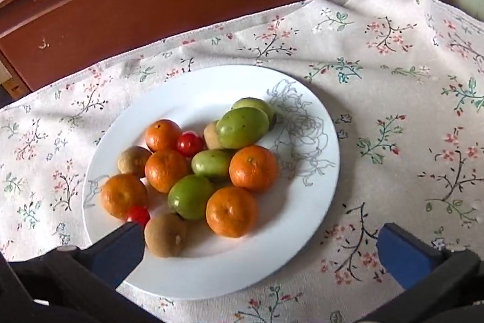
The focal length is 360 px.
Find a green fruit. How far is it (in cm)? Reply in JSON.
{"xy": [187, 199], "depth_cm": 23.3}
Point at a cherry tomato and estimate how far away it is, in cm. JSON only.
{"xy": [190, 143], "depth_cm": 26.3}
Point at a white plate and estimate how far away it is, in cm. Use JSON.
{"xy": [212, 267], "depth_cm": 22.0}
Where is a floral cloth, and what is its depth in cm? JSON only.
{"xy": [464, 143], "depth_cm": 24.1}
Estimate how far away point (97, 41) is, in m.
0.36
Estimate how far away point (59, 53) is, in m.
0.36
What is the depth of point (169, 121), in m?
0.28
